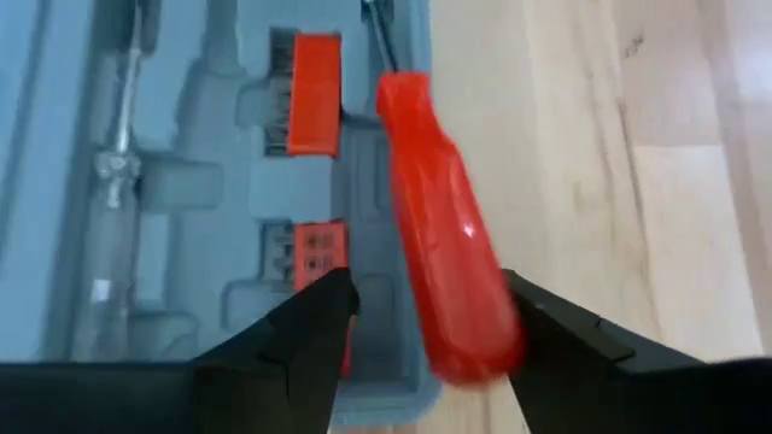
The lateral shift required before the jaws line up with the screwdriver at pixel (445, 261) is 0.002 meters right.
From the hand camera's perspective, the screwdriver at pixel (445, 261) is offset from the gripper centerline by 0.018 meters up.
